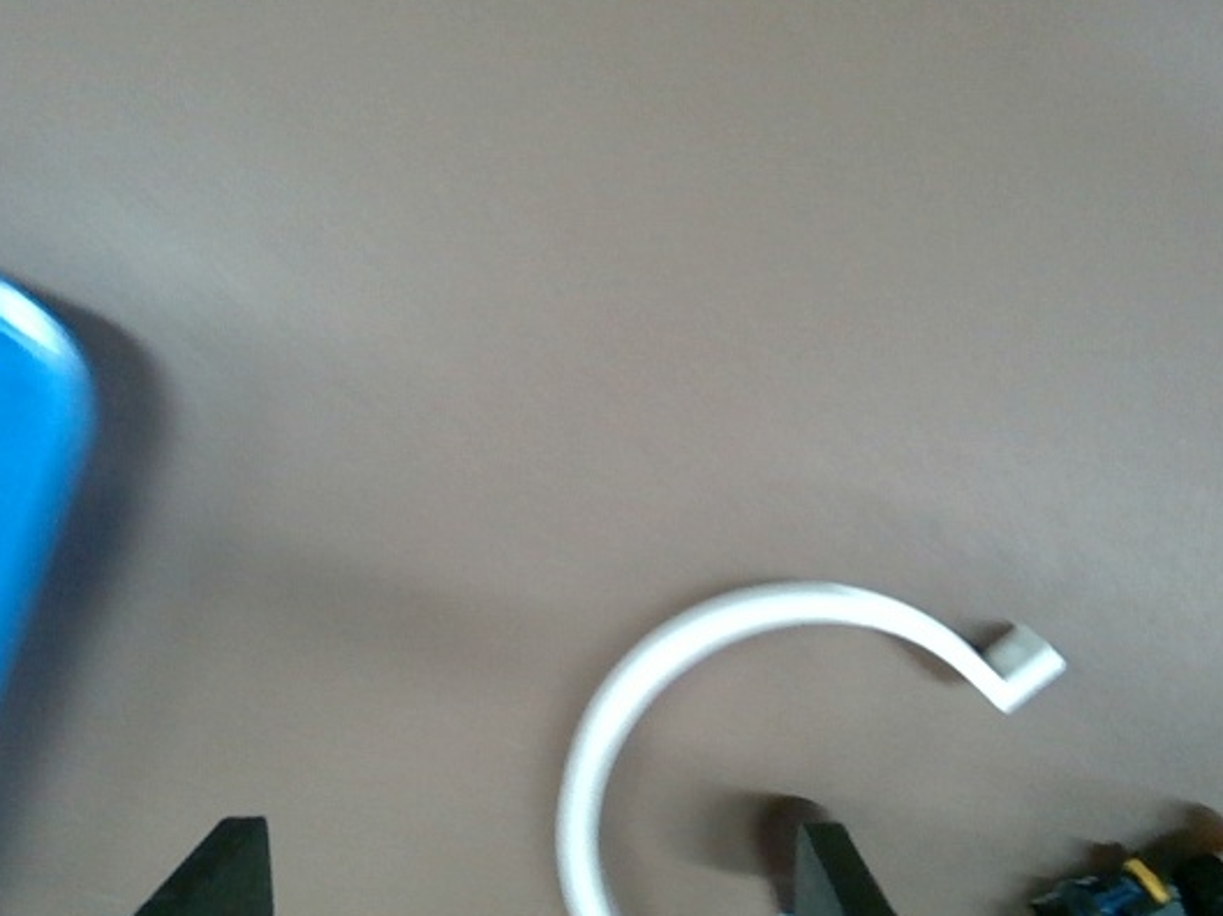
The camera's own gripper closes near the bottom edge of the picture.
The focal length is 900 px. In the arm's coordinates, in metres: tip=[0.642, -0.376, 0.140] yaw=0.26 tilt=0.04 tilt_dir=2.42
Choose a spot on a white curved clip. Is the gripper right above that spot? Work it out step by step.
White curved clip: at (606, 752)
Spot straight below the gripper: (570, 692)
Error right in the image: about 0.012 m
Error up in the image: about -0.014 m
Image right, in the arm's axes = (cos(yaw), sin(yaw)) = (cos(0.26), sin(0.26)) = (0.966, 0.257)
Image up, in the arm's axes = (-sin(yaw), cos(yaw)) = (-0.257, 0.966)
Move = error right * image right + error up * image up = 0.012 * (0.966, 0.257) + (-0.014) * (-0.257, 0.966) = (0.015, -0.010) m
Target = tip + move = (0.642, -0.376) + (0.015, -0.010) = (0.657, -0.386) m
Distance to move = sqrt(0.015^2 + (-0.010)^2) = 0.018 m
Lined up (within 0.02 m)? 0.018 < 0.02, so yes
